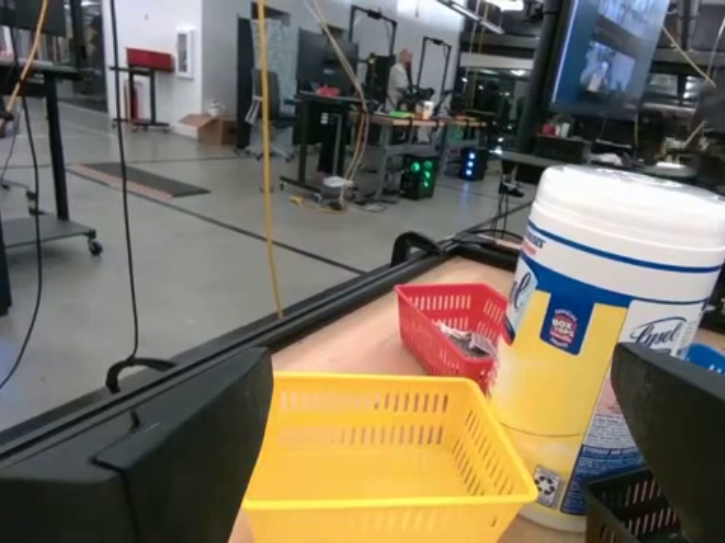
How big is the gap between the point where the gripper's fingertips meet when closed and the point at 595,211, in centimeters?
18.6

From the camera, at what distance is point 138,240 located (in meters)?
2.562

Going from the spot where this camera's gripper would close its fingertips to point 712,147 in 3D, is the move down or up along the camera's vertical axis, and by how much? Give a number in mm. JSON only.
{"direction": "up", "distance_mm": 128}

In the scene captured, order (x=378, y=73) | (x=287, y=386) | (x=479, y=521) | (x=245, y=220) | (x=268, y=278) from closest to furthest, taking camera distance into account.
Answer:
(x=479, y=521)
(x=287, y=386)
(x=268, y=278)
(x=245, y=220)
(x=378, y=73)

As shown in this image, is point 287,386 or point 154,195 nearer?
point 287,386

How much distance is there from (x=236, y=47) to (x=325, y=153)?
1.743 m

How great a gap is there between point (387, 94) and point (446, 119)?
0.519m

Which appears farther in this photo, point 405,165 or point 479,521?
point 405,165

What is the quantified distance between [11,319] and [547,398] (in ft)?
6.696

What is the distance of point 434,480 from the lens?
315 millimetres

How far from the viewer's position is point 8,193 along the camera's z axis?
2912 millimetres

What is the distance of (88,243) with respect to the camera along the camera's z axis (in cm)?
250.9

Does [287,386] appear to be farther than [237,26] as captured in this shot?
No

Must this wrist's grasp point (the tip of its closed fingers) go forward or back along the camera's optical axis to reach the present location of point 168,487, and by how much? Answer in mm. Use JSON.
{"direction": "back", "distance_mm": 39}

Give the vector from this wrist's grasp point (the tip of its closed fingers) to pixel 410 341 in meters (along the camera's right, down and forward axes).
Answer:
(0.030, 0.048, 0.366)

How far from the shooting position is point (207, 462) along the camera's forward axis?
0.080 meters

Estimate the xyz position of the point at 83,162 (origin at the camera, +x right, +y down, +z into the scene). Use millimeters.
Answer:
(-2080, -820, 3789)

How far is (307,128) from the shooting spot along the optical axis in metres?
3.748

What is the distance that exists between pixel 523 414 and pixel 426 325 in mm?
153

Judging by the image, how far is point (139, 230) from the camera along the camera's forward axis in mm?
2706

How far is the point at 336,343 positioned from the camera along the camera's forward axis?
48.7 centimetres

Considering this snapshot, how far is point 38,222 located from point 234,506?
260.7 cm

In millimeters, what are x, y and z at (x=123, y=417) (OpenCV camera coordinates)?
(-35, 21, 73)

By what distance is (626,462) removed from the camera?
0.924 feet

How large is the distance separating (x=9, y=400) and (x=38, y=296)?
59.7 cm

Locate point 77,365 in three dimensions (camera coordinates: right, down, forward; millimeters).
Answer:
(-891, 297, 1583)

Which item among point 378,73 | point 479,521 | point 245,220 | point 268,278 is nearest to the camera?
point 479,521
